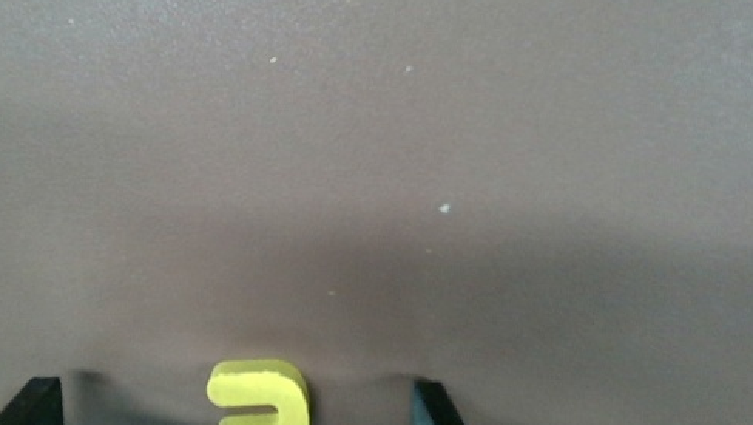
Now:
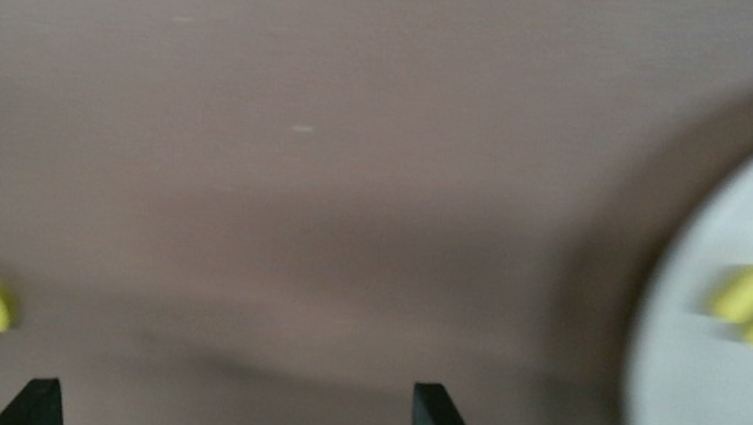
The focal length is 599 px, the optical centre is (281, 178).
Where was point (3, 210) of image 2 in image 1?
[33, 324]
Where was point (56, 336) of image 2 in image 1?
out of view
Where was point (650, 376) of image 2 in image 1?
out of view
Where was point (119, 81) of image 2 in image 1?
[189, 147]
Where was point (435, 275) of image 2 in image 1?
[647, 420]
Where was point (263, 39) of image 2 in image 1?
[390, 86]
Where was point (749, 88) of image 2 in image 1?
out of view
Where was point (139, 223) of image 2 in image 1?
[216, 342]
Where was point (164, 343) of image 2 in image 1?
out of view
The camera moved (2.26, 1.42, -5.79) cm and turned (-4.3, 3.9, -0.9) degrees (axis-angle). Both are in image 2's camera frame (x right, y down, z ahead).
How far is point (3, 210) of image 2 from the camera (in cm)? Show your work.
Match in image 1: (33, 324)
Lens distortion: small
Corrected for the turn = (33, 324) rotated by (4.3, -3.9, 0.9) degrees = (-14, 277)
Parallax in y = 277 − 210 = 67 px
Pixels from centre = 277 − 178 = 99 px
Depth = (focal length × move down − pixels from centre × move ahead) / parallax = (599 × 1.42 − 99 × (-5.79)) / 67 = (850.58 − (-573.21)) / 67 = 1423.79 / 67 = 21.3 cm
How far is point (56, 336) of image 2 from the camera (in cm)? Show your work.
Match in image 1: out of view, so can't triangulate
Depth ≈ 21.9 cm
